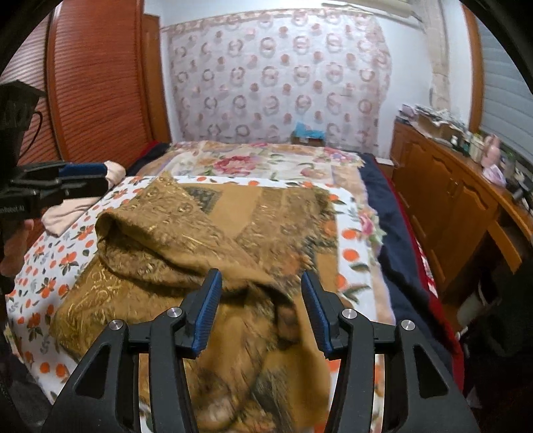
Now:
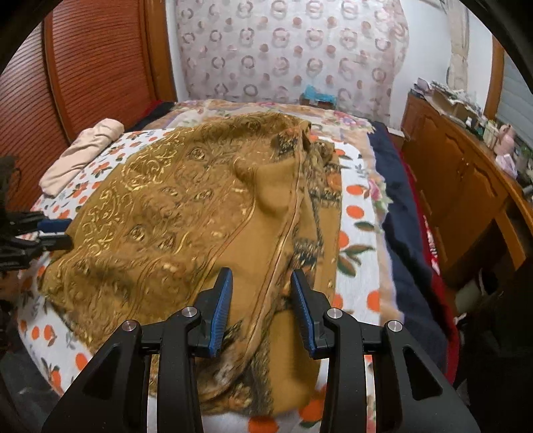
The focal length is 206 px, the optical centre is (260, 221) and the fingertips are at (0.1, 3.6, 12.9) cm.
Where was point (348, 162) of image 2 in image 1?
[342, 206]
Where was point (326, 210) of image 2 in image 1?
[324, 256]
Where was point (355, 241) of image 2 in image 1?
[352, 282]
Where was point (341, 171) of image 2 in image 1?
[335, 217]
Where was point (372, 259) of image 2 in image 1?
[368, 296]
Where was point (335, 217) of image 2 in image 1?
[333, 261]
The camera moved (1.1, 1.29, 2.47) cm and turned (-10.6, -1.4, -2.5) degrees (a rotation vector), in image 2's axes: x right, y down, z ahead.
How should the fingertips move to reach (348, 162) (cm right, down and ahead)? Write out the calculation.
In image 1: (342, 206)
Lens distortion: small
Corrected for the turn = (342, 206) rotated by (10.6, 1.4, 2.5) degrees = (352, 170)
Parallax in y = 170 - 162 = 8 px, too small to triangulate
Depth by eye ≈ 27.5 cm
Right of the camera ≈ 13.0 cm
Down from the camera ≈ -8.7 cm
From the fingertips = (right, down, depth) - fingertips = (13.0, -8.7, 27.5) - (0.1, 3.6, 12.9) = (12.9, -12.3, 14.6) cm
Is that point where the fingertips would close? no
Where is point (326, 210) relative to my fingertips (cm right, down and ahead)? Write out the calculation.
In image 1: (324, 256)
Lens distortion: too large to triangulate
Depth by eye ≈ 20.6 cm
Right of the camera ≈ 6.8 cm
Down from the camera ≈ -1.1 cm
From the fingertips = (right, down, depth) - fingertips = (6.8, -1.1, 20.6) - (0.1, 3.6, 12.9) = (6.7, -4.7, 7.7) cm
Is that point where the fingertips would close? no
